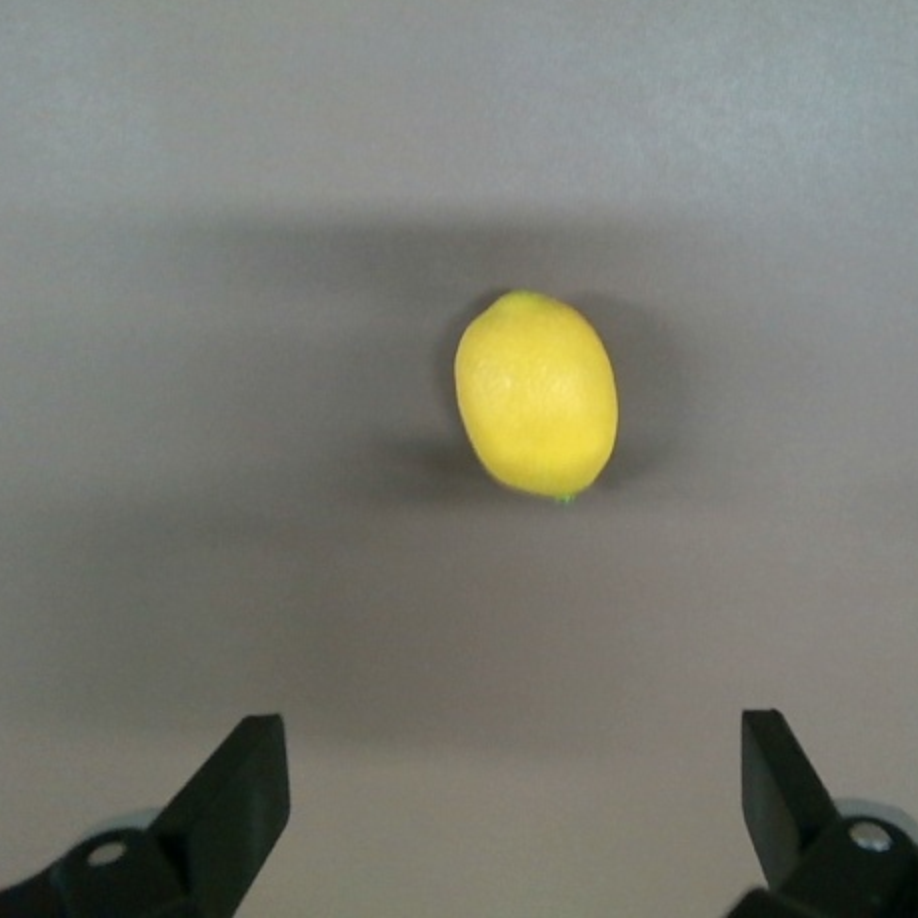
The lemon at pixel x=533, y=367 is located 0.163m from the end effector's fingertips.
